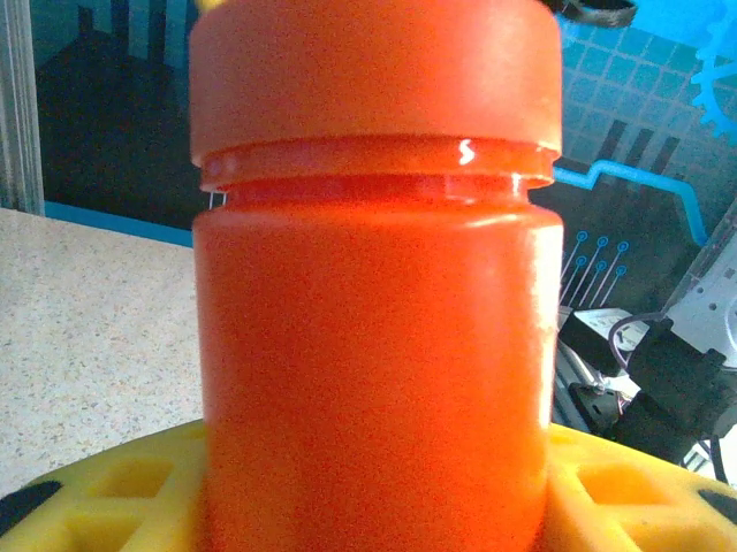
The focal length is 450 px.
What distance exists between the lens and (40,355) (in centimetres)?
38.1

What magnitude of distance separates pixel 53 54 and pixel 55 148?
4.72 inches

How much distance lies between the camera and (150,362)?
407mm

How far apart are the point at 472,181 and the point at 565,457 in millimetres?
47

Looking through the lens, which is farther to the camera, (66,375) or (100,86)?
(100,86)

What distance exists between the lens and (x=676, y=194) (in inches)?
26.20

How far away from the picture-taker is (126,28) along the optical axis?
539 millimetres

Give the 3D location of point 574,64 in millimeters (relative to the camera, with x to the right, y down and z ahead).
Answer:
(268, -275, 579)

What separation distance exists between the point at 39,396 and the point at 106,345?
2.88 inches

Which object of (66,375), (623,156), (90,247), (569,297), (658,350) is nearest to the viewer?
(66,375)

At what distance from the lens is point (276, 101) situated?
0.05 metres

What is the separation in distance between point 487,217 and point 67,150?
0.71 metres

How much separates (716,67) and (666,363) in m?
0.45

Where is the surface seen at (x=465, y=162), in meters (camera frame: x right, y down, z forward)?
(0.012, -0.014, 0.054)

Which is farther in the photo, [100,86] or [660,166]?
[660,166]

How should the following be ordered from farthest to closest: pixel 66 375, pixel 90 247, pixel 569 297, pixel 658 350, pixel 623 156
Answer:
pixel 569 297, pixel 623 156, pixel 90 247, pixel 658 350, pixel 66 375

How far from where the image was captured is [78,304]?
45.2 centimetres

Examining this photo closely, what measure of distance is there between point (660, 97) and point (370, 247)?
2.356 feet

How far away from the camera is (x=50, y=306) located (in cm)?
43.8

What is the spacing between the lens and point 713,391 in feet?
1.20

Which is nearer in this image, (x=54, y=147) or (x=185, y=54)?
(x=185, y=54)

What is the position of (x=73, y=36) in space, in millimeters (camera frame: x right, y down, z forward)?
(-360, -292, 541)

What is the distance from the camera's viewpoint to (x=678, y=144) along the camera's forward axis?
631mm
